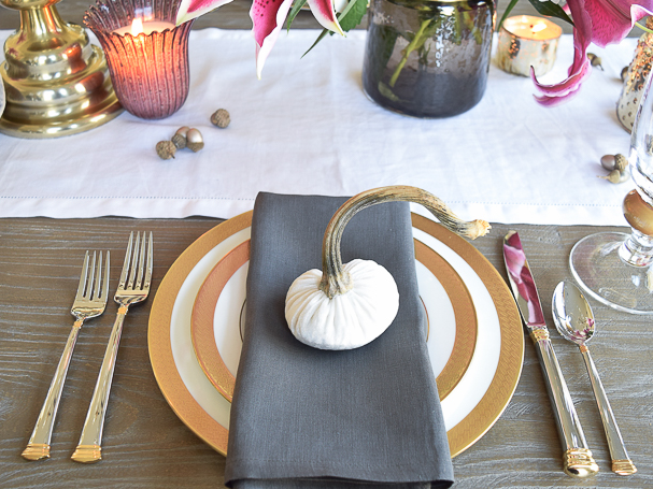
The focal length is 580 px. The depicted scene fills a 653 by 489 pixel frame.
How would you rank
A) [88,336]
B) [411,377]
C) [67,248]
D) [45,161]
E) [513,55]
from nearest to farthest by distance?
[411,377], [88,336], [67,248], [45,161], [513,55]

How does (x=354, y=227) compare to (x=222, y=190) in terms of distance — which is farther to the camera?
(x=222, y=190)

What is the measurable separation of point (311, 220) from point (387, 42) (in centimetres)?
28

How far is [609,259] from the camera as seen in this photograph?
1.79ft

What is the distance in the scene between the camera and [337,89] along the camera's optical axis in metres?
0.80

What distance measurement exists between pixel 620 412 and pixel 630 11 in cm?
33

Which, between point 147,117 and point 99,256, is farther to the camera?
point 147,117

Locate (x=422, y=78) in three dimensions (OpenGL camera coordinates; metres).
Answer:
(0.12, 0.20, -0.69)

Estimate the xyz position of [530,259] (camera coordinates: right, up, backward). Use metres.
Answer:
(0.19, -0.01, -0.54)

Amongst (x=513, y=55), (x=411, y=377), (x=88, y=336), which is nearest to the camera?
(x=411, y=377)

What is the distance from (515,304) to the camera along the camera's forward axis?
1.51ft

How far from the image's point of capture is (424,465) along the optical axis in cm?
34

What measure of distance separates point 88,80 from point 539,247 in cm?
56

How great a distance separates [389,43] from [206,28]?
384mm

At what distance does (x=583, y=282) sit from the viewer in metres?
0.52

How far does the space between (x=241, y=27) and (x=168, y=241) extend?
50 cm

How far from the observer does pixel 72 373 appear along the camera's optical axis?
0.43 m

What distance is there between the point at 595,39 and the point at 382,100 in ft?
0.91

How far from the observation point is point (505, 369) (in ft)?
1.36

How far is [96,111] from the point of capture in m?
0.72

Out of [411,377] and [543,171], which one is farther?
[543,171]

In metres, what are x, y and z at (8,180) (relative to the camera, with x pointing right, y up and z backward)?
(-0.35, 0.07, -0.64)

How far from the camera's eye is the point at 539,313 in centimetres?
47
